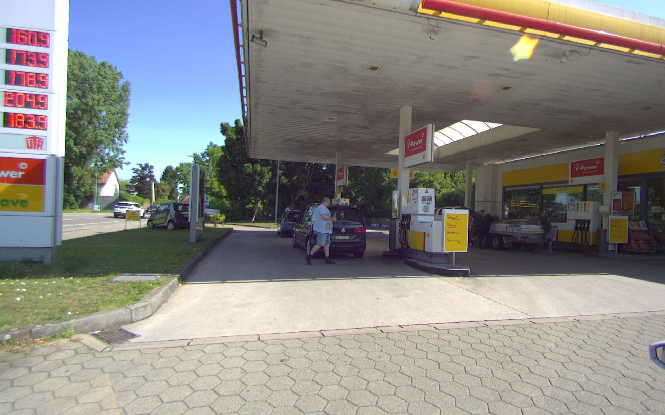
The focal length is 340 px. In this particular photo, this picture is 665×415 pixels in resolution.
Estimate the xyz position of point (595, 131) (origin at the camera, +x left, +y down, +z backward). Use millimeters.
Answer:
(-10474, -3034, -13696)

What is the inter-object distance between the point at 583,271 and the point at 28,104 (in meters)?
13.2

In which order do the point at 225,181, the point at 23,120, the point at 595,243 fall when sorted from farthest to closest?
the point at 225,181 > the point at 595,243 > the point at 23,120

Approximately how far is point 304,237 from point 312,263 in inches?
56.3

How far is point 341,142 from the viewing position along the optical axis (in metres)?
18.0

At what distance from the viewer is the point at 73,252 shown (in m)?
8.45

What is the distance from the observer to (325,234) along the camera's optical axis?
9.30 metres

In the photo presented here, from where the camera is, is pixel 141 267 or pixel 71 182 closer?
pixel 141 267

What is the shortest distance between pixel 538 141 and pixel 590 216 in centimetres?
396

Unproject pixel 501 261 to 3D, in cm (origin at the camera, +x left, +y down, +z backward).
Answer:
(-486, 145, -997)

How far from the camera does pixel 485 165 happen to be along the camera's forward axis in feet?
71.1

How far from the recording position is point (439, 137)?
2010 cm

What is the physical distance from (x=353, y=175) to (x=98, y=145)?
43.8 m

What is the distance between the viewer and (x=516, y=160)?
63.7ft

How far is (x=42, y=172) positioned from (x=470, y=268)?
980cm

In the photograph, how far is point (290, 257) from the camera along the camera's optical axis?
9723 mm

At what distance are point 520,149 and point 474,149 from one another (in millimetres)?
2257

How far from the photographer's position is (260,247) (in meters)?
11.7

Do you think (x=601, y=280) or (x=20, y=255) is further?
(x=601, y=280)

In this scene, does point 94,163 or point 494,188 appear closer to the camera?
point 494,188

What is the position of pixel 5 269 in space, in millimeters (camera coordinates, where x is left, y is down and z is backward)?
(6041, 1043, -6244)

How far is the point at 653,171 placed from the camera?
12.9 metres

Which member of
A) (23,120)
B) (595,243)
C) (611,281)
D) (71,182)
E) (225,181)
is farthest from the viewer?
(71,182)
